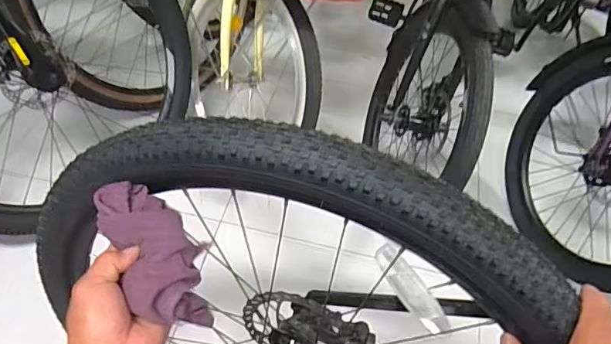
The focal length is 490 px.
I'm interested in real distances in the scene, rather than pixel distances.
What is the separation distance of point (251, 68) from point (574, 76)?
2.304 ft

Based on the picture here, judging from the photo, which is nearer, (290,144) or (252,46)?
(290,144)

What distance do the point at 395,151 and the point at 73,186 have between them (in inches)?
28.66

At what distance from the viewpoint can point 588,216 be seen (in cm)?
103.4

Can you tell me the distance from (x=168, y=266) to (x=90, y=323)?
0.077 metres

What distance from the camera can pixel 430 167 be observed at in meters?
0.984

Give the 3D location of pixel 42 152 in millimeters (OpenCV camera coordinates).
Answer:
(-556, -41, 1000)

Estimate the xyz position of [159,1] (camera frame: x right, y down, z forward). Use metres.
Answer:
(-0.327, -0.379, 1.082)

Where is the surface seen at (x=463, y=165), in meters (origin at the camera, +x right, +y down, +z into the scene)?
(0.271, -0.010, 0.851)

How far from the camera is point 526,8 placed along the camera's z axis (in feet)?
5.674

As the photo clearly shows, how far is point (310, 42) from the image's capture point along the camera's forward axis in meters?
0.950

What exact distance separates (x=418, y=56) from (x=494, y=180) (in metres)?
0.464

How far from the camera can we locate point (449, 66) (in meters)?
1.023

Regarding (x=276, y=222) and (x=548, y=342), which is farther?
(x=276, y=222)

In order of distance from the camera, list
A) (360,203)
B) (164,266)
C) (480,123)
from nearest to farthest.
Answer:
(360,203), (164,266), (480,123)

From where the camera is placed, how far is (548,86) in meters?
1.119

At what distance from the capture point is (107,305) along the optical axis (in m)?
0.390

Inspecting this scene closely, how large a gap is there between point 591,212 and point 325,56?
95.6 centimetres

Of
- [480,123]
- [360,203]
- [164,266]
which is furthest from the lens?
[480,123]

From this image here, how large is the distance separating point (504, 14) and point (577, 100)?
83.0 cm

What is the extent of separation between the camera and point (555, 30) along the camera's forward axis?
4.532 feet

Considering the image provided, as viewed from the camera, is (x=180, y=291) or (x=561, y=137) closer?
(x=180, y=291)

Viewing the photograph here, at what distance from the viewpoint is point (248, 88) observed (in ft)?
3.750
